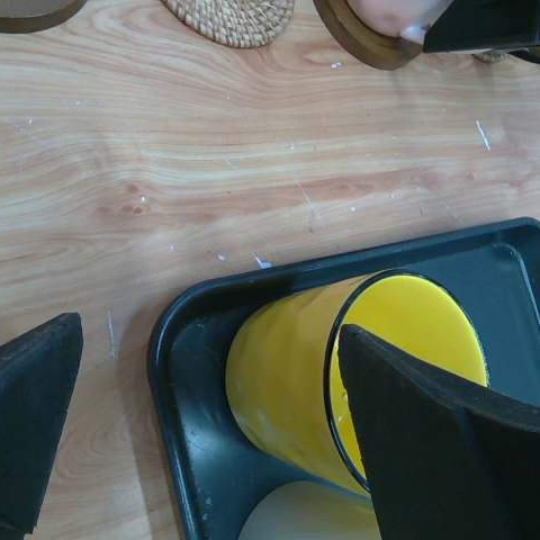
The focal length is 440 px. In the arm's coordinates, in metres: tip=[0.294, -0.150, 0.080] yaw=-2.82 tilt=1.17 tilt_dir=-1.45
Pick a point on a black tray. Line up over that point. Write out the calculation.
Black tray: pixel (176, 338)
Going straight down, the gripper lands at: (163, 340)
Gap right in the image ≈ 0.014 m
Gap up in the image ≈ 0.003 m
Image right, in the arm's axes = (cos(yaw), sin(yaw)) = (cos(-2.82), sin(-2.82)) = (-0.949, -0.316)
Image up, in the arm's axes = (-sin(yaw), cos(yaw)) = (0.316, -0.949)
Move = gap right × image right + gap up × image up = 0.014 × (-0.949, -0.316) + 0.003 × (0.316, -0.949) = (-0.012, -0.007) m
Goal = tip + move = (0.294, -0.150) + (-0.012, -0.007) = (0.282, -0.157) m
Distance to move = √((-0.012)² + (-0.007)²) = 0.014 m
Lined up already (within 0.02 m)? 0.014 < 0.02, so yes
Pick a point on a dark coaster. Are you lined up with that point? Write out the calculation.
Dark coaster: pixel (363, 37)
Going straight down, the gripper lands at: (163, 340)
Gap right in the image ≈ 0.135 m
Gap up in the image ≈ 0.216 m
Image right, in the arm's axes = (cos(yaw), sin(yaw)) = (cos(-2.82), sin(-2.82)) = (-0.949, -0.316)
Image up, in the arm's axes = (-sin(yaw), cos(yaw)) = (0.316, -0.949)
Move = gap right × image right + gap up × image up = 0.135 × (-0.949, -0.316) + 0.216 × (0.316, -0.949) = (-0.060, -0.248) m
Goal = tip + move = (0.294, -0.150) + (-0.060, -0.248) = (0.234, -0.398) m
Distance to move = √((-0.060)² + (-0.248)²) = 0.255 m
Lined up (within 0.02 m)? 0.255 ≥ 0.02, so no
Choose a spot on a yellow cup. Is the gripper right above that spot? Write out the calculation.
Yellow cup: pixel (305, 372)
Going straight down, the gripper lands at: (163, 340)
Gap right in the image ≈ 0.040 m
Gap up in the image ≈ -0.014 m
Image right, in the arm's axes = (cos(yaw), sin(yaw)) = (cos(-2.82), sin(-2.82)) = (-0.949, -0.316)
Image up, in the arm's axes = (-sin(yaw), cos(yaw)) = (0.316, -0.949)
Move = gap right × image right + gap up × image up = 0.040 × (-0.949, -0.316) + (-0.014) × (0.316, -0.949) = (-0.042, 0.001) m
Goal = tip + move = (0.294, -0.150) + (-0.042, 0.001) = (0.252, -0.149) m
Distance to move = √((-0.042)² + 0.001²) = 0.042 m
Lined up (within 0.02 m)? 0.042 ≥ 0.02, so no
